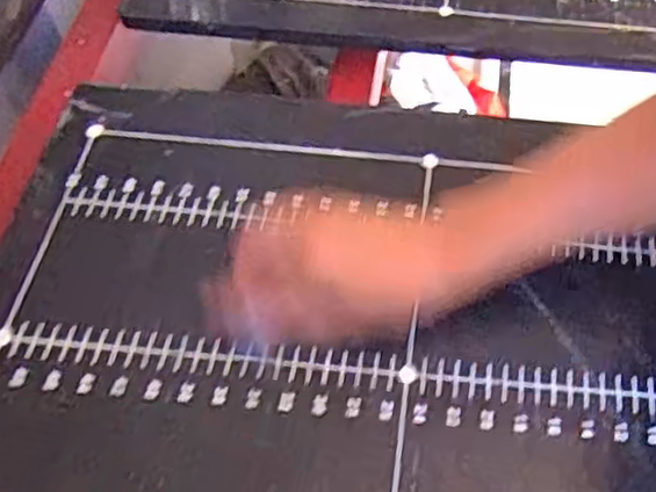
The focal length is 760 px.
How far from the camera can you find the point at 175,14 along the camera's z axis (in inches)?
25.96

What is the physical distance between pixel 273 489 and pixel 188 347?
0.102 m

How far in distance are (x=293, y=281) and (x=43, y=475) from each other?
0.554 ft

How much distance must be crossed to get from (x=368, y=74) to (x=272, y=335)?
0.263 m

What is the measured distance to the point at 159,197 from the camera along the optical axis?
565 mm

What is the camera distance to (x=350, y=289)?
1.573 feet

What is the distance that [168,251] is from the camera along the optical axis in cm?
54.6

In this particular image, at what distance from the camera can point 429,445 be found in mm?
467

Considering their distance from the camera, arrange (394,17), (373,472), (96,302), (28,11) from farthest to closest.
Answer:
1. (28,11)
2. (394,17)
3. (96,302)
4. (373,472)

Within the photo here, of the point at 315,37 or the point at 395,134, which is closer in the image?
the point at 395,134

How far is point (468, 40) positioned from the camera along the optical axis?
2.040 ft

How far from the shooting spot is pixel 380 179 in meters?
0.559

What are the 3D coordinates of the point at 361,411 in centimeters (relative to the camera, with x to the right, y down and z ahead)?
(2.2, 9.6, 47.8)

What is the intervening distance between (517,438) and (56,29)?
0.610m

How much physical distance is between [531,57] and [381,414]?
1.075 ft

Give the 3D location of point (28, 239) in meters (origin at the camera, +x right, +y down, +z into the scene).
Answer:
(-0.198, -0.009, 0.556)

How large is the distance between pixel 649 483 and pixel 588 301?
11.2 centimetres

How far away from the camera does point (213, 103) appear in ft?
1.953

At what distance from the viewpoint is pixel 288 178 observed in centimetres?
56.6

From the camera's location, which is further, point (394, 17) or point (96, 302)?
point (394, 17)

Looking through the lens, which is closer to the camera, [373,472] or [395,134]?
[373,472]

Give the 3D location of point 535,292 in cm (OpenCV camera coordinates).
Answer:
(13.7, 3.1, 49.9)

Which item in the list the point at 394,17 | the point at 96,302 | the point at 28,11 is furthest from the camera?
the point at 28,11
